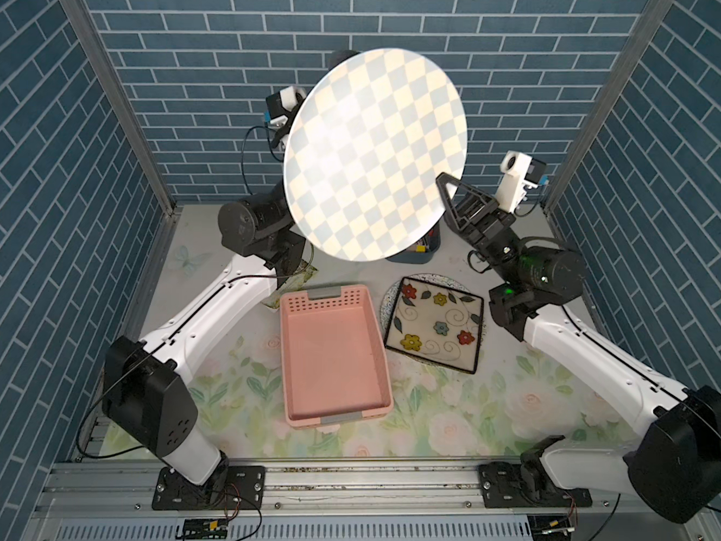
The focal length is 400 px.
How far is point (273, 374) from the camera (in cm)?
89.6
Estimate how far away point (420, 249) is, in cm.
109.4
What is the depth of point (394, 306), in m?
0.979
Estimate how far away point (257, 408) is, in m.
0.848
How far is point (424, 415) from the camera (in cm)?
84.0
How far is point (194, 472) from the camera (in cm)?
59.9
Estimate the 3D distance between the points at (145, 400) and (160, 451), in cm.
5.9
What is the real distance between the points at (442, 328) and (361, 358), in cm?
20.5
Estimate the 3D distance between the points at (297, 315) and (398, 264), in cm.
30.6
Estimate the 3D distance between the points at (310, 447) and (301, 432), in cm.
3.6
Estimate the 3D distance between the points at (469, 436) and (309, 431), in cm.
32.8
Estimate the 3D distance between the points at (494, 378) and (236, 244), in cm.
69.1
